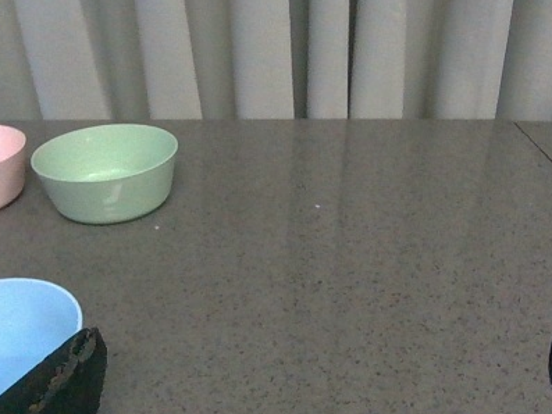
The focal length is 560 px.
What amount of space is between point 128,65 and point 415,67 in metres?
0.342

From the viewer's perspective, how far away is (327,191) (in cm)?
49.0

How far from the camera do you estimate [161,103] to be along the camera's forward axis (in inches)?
26.26

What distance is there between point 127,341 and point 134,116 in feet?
1.398

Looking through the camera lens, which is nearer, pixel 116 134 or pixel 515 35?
pixel 116 134

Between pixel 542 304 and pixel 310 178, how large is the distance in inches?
9.02

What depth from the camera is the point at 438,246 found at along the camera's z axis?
412mm

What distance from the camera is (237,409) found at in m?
0.280

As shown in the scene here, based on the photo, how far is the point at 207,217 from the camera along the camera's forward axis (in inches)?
17.72

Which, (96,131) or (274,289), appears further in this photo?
(96,131)

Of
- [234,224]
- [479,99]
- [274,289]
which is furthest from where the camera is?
[479,99]

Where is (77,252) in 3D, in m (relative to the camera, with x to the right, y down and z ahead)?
(-0.147, 0.033, 0.406)

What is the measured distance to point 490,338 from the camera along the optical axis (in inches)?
12.77

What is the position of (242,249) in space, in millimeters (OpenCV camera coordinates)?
(-25, 31, 409)

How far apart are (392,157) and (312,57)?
172 mm

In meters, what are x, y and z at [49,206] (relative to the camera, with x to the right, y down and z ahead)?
(-0.192, 0.000, 0.466)

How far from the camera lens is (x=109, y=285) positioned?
14.58 inches

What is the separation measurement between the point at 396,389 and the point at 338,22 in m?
0.442

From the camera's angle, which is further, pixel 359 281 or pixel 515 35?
pixel 515 35

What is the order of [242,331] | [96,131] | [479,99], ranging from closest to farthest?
[242,331] → [96,131] → [479,99]

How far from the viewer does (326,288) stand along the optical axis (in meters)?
0.368

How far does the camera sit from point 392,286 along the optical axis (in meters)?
0.369

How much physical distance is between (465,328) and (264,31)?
410 mm
